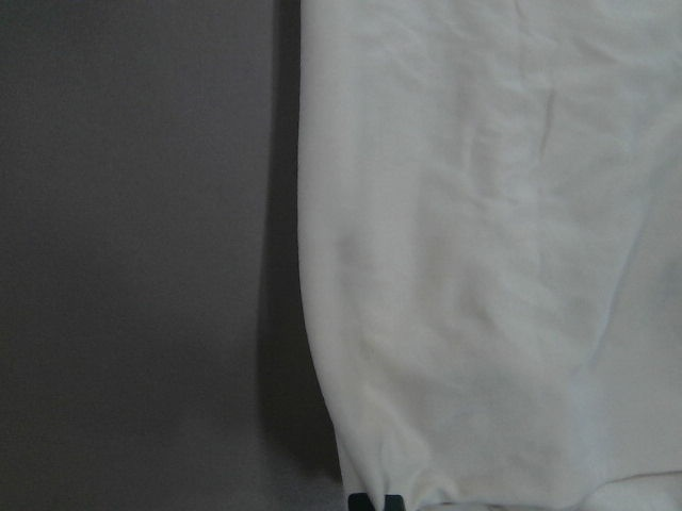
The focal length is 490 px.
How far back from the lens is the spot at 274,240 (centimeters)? approximately 17.1 cm
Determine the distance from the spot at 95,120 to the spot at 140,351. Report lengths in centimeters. approximately 7.5 cm
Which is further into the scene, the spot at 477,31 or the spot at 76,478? the spot at 477,31
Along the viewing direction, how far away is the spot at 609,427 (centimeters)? approximately 20.1 cm
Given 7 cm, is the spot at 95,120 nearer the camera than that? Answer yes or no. no
